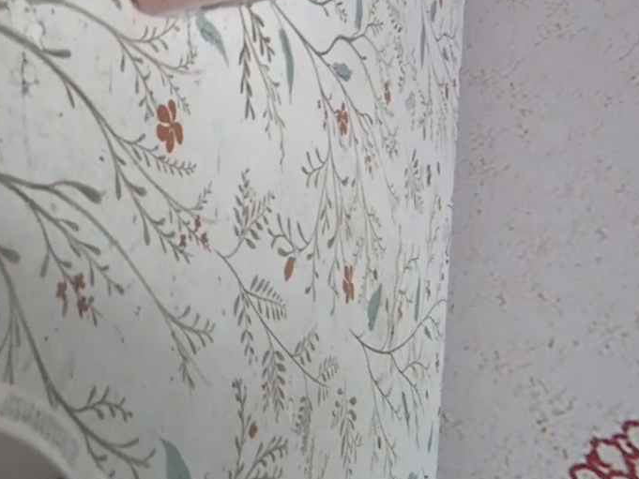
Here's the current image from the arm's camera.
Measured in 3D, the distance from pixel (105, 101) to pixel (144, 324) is 57 mm.
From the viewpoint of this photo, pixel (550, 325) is 564 mm away.
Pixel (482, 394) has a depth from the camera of 563 mm.
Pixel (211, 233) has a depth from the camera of 201 mm.
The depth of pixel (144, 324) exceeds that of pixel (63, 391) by 31 mm.
